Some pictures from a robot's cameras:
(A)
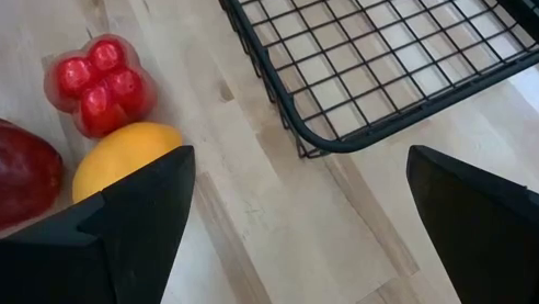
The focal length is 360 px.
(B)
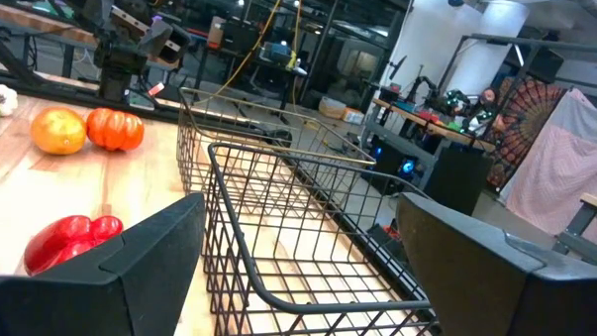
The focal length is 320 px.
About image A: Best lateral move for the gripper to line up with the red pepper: left.
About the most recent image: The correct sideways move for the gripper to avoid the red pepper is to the right.
